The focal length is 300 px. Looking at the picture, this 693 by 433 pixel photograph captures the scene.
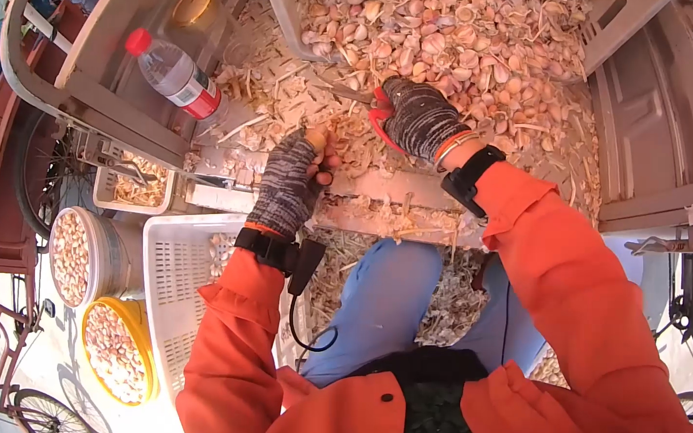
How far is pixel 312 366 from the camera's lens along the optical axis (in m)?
0.456

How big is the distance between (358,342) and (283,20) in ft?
1.565

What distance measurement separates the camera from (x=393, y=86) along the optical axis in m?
0.338

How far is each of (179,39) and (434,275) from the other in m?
0.596

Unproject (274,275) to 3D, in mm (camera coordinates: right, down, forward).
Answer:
(-79, 65, 319)

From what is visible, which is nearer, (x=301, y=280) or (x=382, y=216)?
(x=301, y=280)

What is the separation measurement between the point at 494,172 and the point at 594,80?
428mm

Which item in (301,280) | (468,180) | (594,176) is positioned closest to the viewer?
(468,180)

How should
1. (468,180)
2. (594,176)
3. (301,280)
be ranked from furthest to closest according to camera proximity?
(594,176), (301,280), (468,180)

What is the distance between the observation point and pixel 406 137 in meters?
0.329

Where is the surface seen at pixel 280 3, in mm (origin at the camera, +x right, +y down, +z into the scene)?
(-94, -276, 314)

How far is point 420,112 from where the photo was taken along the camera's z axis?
1.018ft

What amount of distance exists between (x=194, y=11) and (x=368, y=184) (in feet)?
1.183

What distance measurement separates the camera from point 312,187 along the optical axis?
0.376m

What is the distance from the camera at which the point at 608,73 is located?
1.191 feet

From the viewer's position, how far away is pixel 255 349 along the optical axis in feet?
0.897

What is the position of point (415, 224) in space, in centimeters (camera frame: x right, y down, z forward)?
(9.8, 1.2, 42.2)

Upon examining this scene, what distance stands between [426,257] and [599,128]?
414mm

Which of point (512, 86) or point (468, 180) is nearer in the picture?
point (468, 180)

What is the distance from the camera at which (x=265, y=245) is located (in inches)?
12.23

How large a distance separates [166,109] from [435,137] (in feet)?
1.326

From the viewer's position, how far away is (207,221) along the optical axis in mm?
616

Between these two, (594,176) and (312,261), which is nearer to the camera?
(312,261)
